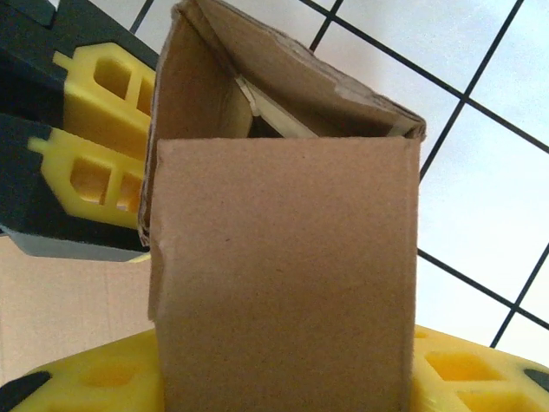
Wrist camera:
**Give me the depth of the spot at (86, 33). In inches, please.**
3.5 inches

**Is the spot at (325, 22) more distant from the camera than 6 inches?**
yes

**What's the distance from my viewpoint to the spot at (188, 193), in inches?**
2.4 inches

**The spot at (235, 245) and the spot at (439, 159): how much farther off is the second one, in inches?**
6.1 inches

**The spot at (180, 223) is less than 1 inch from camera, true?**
no

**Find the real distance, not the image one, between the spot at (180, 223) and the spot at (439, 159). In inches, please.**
7.9 inches

